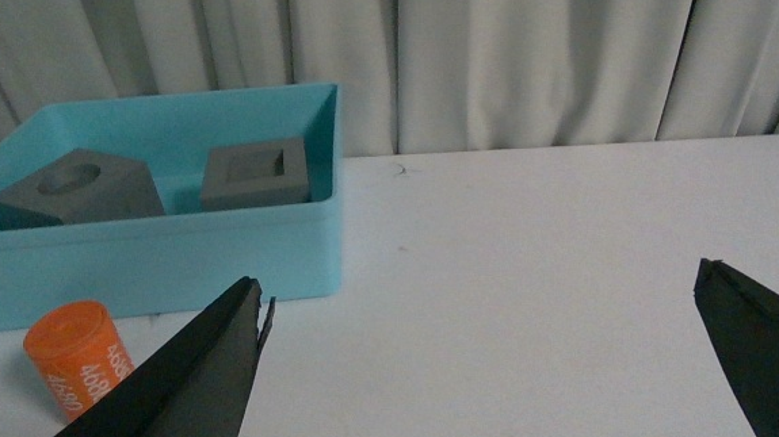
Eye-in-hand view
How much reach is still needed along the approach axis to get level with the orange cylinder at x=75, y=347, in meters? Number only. 0.145
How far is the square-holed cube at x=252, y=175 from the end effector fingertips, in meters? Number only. 0.405
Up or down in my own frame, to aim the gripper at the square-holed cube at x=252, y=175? down
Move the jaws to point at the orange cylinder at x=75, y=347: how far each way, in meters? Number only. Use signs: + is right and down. (-0.212, 0.188)
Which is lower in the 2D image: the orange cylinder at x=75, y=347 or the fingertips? the orange cylinder at x=75, y=347
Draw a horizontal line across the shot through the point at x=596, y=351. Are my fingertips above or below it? above
